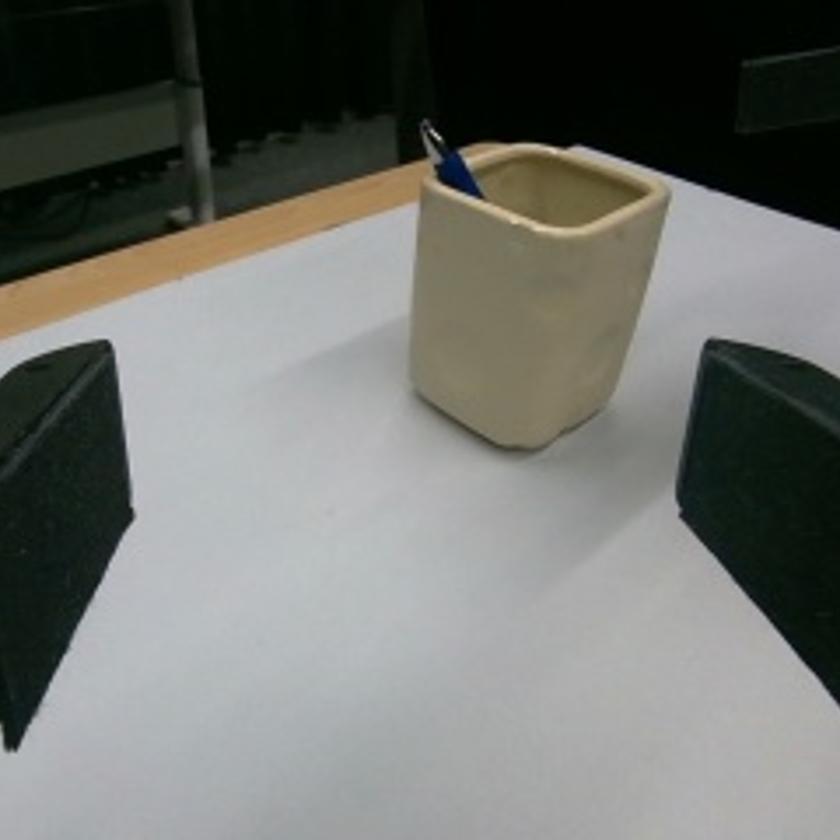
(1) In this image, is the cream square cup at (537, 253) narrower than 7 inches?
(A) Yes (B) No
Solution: A
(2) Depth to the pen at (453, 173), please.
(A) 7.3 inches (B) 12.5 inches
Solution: B
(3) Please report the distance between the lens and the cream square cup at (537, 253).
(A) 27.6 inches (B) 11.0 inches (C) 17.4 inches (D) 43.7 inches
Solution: B
